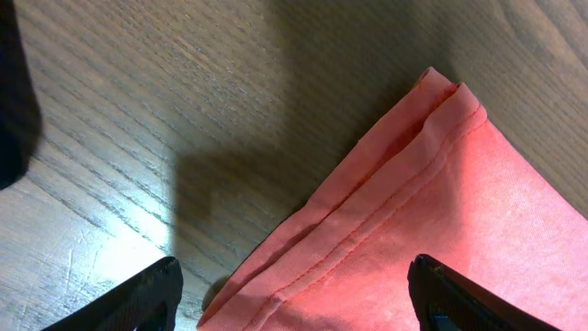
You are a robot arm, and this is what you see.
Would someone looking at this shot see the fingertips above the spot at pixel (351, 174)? no
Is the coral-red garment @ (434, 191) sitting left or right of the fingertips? right
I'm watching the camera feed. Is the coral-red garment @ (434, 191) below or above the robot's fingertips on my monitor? above
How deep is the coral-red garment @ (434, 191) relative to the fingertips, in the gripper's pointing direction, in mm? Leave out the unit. 54
